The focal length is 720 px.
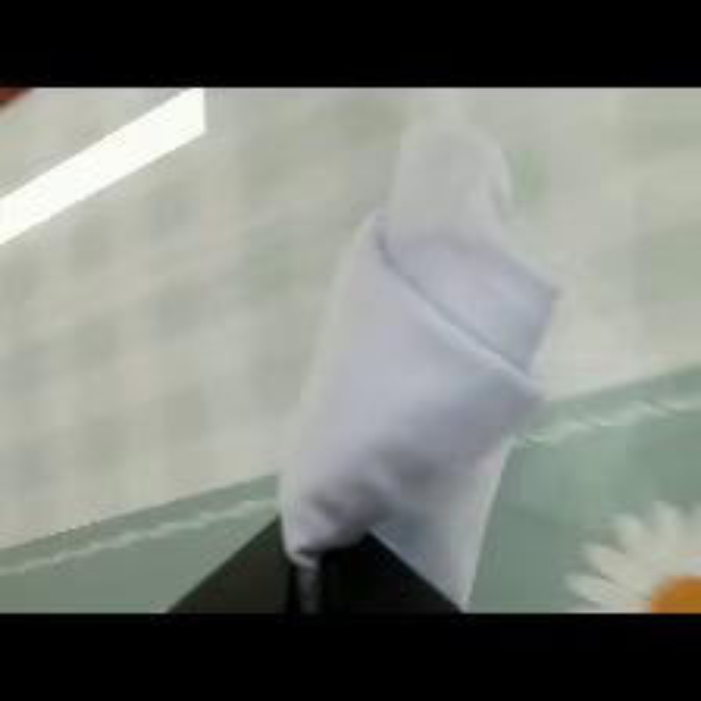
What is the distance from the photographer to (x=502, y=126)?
409 millimetres

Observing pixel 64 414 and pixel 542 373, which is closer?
pixel 542 373

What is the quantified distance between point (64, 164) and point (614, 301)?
17.67 inches

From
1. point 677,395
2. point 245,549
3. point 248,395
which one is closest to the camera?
point 245,549

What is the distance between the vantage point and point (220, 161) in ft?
1.70

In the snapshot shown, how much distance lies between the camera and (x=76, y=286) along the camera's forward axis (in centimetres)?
58.5

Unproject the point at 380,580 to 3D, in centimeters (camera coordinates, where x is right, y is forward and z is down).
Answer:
(1.5, 14.6, 3.9)

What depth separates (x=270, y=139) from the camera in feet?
1.62

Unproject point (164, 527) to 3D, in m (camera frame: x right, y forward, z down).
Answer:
(-0.102, 0.524, 0.100)

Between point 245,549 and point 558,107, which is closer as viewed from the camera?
point 245,549

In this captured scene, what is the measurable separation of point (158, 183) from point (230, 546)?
0.28 m

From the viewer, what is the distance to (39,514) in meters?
0.59

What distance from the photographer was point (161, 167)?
547mm

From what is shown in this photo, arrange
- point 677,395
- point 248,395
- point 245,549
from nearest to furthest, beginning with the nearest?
point 245,549, point 677,395, point 248,395

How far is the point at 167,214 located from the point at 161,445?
0.571 feet

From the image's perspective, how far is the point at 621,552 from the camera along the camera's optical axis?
374 millimetres

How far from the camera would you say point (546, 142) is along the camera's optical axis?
0.40m

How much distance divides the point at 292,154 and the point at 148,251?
0.14 metres

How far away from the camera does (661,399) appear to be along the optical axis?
1.195 feet

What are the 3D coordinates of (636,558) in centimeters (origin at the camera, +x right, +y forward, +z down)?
(17.1, 37.0, 8.6)

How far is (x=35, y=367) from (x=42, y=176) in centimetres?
16.3

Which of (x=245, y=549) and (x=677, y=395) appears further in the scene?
(x=677, y=395)

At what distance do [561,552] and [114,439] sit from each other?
33.4cm
